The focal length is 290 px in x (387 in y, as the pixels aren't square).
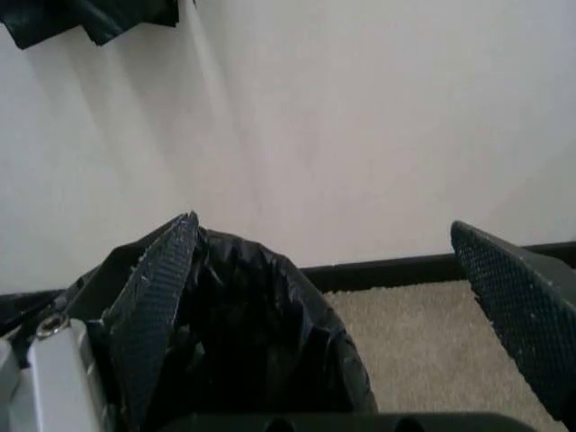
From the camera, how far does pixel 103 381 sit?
2.59 inches

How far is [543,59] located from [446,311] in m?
0.33

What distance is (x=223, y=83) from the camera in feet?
1.32

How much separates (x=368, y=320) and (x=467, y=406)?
17.6 centimetres

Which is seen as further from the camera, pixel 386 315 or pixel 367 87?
pixel 386 315

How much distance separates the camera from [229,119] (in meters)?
0.42

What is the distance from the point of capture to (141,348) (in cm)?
7.7

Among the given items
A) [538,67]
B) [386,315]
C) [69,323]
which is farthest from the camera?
[386,315]

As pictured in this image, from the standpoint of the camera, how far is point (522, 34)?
1.250 ft

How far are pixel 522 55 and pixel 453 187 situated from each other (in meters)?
0.17

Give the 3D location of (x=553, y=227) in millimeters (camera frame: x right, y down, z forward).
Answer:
(507, 12, 534)

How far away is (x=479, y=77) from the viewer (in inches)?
15.98

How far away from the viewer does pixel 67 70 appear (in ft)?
1.26

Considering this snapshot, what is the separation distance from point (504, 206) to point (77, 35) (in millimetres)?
690

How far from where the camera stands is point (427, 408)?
0.43 m

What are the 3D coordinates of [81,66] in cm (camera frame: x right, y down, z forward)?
(-26.9, -15.3, 38.4)

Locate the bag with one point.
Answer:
[261,332]

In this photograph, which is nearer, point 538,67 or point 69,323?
point 69,323
